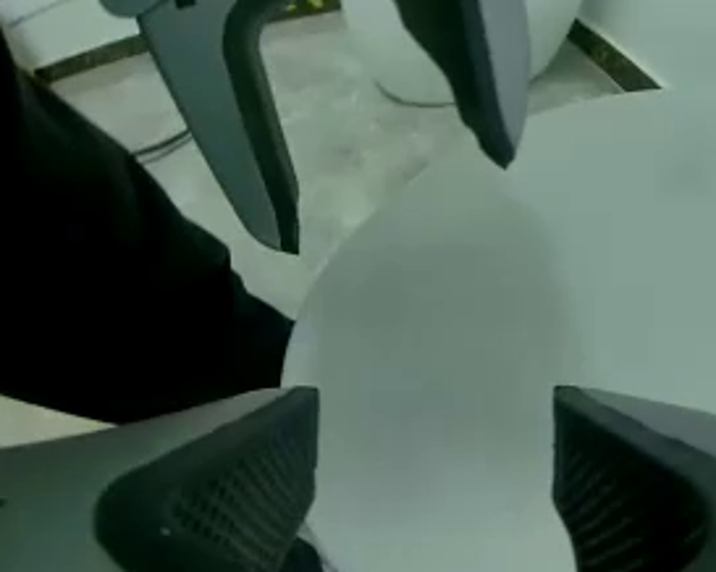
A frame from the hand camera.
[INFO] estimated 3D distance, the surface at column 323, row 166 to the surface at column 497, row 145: 79.6 cm
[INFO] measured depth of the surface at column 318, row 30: 125.6 cm
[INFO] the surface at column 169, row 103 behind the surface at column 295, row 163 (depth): 22.7 cm
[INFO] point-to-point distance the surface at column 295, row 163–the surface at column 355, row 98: 28.2 cm
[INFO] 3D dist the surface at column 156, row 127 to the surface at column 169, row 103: 11.6 cm
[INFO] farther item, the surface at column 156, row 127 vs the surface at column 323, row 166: the surface at column 156, row 127
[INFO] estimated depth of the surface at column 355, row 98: 101.0 cm
